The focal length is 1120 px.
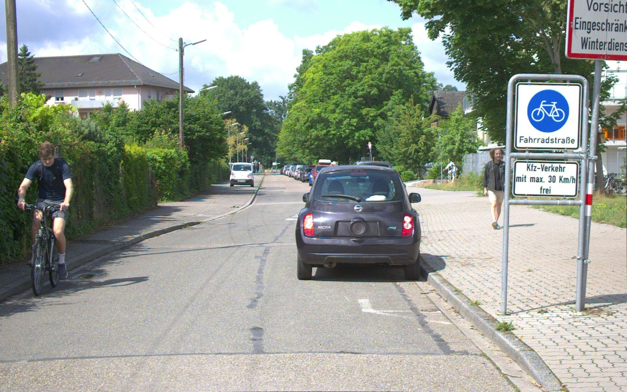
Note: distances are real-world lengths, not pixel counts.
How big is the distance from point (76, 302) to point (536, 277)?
540 centimetres

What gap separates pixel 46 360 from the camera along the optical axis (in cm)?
871

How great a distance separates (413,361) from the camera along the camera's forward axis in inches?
334

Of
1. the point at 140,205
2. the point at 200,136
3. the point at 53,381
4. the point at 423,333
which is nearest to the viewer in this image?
the point at 53,381

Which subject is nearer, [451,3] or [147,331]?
[147,331]

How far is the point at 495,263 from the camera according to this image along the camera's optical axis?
15.6 meters

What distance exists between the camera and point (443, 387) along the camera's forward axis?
297 inches

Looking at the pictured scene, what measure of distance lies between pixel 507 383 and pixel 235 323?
3.57 meters

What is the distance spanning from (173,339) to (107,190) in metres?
18.8

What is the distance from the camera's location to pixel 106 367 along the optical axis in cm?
837

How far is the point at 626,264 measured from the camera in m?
14.6

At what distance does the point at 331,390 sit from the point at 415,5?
34.1m

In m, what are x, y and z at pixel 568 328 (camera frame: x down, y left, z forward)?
(1.14, -2.17, 9.45)

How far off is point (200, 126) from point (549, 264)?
4412 centimetres

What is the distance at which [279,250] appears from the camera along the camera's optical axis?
66.4 ft

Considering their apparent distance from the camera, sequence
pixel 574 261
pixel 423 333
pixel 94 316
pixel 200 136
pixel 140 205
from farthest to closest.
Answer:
pixel 200 136, pixel 140 205, pixel 574 261, pixel 94 316, pixel 423 333

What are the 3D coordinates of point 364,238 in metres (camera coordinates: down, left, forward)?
(0.60, -0.69, 14.39)

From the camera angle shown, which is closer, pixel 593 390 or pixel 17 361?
pixel 593 390

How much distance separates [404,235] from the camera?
14.4m

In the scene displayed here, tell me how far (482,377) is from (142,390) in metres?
2.37

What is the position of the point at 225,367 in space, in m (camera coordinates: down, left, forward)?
(1.29, 0.63, 8.25)

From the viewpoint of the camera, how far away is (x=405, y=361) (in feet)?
27.8

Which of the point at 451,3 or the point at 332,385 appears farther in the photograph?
the point at 451,3
